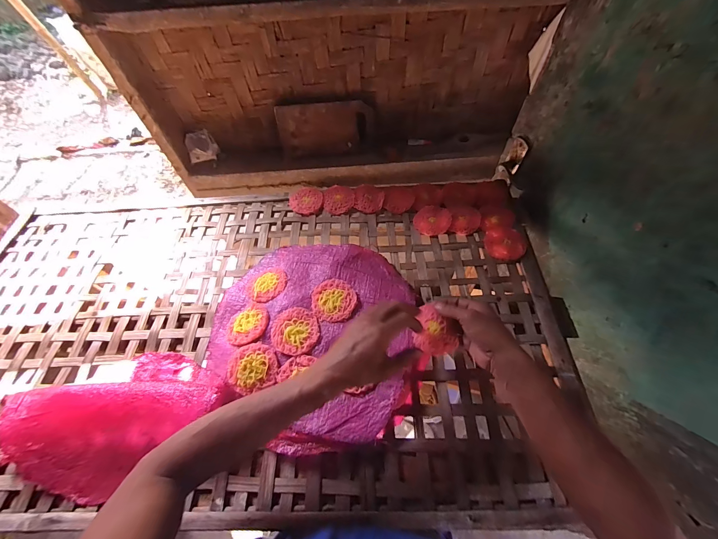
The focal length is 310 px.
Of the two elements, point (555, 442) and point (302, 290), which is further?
point (302, 290)

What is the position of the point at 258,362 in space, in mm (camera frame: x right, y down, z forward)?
(-159, 146, 484)

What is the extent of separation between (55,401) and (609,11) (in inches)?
38.29

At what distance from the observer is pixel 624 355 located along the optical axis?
22.51 inches

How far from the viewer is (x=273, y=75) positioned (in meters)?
0.809

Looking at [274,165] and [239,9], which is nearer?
[239,9]

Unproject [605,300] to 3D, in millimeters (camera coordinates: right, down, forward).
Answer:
(471, 60, 585)

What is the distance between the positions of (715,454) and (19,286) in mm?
1282

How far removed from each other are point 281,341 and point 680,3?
679 mm

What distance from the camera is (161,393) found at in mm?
447

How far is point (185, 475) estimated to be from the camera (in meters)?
0.316

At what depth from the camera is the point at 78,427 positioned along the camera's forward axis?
1.445ft

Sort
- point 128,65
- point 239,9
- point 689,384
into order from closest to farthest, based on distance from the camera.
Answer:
point 689,384, point 239,9, point 128,65

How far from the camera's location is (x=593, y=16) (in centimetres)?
45.1

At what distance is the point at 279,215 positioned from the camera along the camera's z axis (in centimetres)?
70.8

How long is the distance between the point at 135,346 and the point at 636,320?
0.886 metres

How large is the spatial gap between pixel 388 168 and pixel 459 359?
639mm

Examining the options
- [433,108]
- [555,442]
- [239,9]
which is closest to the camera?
[555,442]

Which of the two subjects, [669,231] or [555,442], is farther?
[669,231]

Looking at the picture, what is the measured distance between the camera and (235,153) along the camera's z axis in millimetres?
977

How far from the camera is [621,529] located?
0.966ft

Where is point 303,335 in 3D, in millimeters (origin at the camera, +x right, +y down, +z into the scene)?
(-93, 109, 508)

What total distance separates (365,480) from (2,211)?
1476mm
